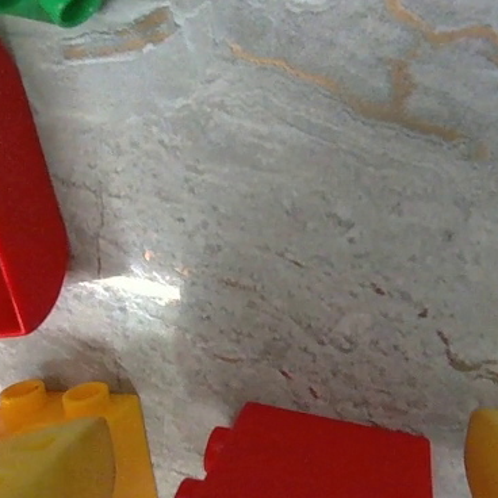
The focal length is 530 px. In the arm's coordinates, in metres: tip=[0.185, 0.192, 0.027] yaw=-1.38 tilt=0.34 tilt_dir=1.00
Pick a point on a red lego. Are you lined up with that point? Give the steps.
Red lego: at (299, 487)
Spot straight below the gripper: (299, 418)
Offset right in the image ≈ 0.003 m
Offset up in the image ≈ -0.005 m
Image right, in the arm's axes = (cos(yaw), sin(yaw)) = (cos(-1.38), sin(-1.38)) = (0.190, -0.982)
Image up, in the arm's axes = (-sin(yaw), cos(yaw)) = (0.982, 0.190)
Move = offset right × image right + offset up × image up = 0.003 × (0.190, -0.982) + (-0.005) × (0.982, 0.190) = (-0.004, -0.004) m
Target = tip + move = (0.185, 0.192) + (-0.004, -0.004) = (0.181, 0.188) m
Distance to move = √((-0.004)² + (-0.004)²) = 0.006 m
Lined up (within 0.02 m)? 0.006 < 0.02, so yes
